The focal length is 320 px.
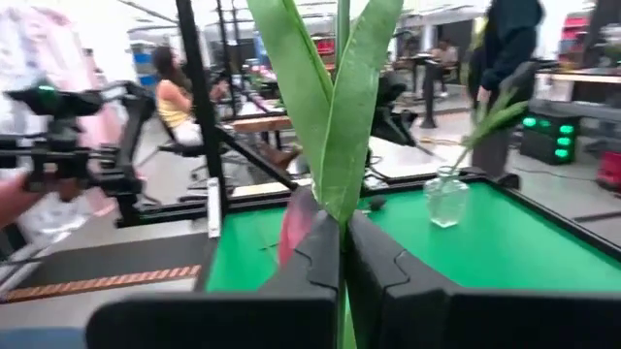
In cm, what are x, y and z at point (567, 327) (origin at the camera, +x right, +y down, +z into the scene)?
(2.9, 1.7, 3.5)

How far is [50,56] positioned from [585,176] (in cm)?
488.0

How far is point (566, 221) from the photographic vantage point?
660 millimetres

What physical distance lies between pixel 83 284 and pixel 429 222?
2.546 m

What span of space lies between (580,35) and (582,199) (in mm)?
2008

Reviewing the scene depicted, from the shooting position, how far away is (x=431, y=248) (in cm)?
64.2

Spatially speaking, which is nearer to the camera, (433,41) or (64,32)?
(64,32)

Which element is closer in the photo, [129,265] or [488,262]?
[488,262]

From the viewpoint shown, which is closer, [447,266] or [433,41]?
[447,266]

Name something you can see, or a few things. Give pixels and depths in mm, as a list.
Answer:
- tulip stem (339,126): 101 mm

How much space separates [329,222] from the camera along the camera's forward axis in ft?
0.306

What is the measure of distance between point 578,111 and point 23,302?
5062mm

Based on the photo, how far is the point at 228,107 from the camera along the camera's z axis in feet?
8.042

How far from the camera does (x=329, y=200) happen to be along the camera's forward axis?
3.98 inches

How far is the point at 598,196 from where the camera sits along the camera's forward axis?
8.513 ft

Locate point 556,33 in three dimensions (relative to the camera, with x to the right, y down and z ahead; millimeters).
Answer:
(2854, -1634, 3601)

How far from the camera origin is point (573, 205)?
2.518m

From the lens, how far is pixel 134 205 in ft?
2.729
